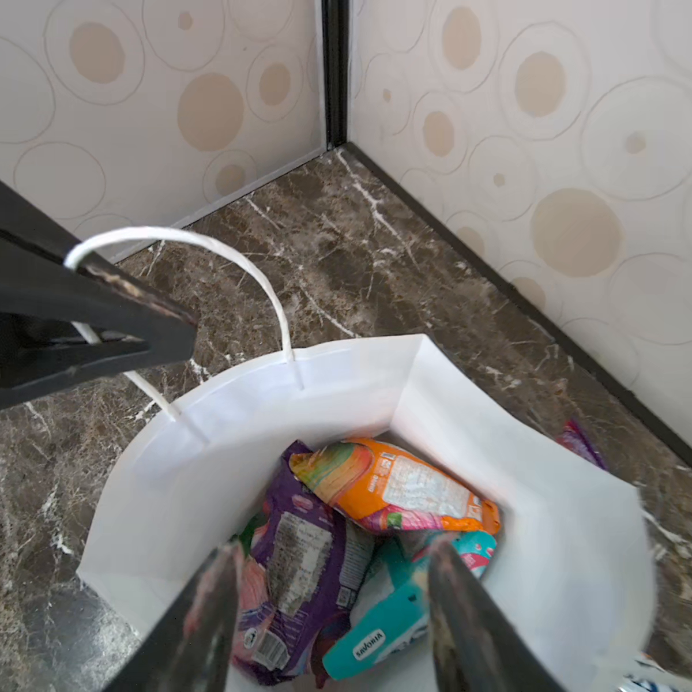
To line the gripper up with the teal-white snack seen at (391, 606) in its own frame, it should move 40 millimeters right and 174 millimeters down.
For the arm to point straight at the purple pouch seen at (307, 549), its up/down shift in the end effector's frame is 179 millimeters down.
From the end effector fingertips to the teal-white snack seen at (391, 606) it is 203 millimeters.
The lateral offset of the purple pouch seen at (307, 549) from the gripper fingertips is 20 millimeters left.
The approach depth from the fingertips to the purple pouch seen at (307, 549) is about 139 millimeters.
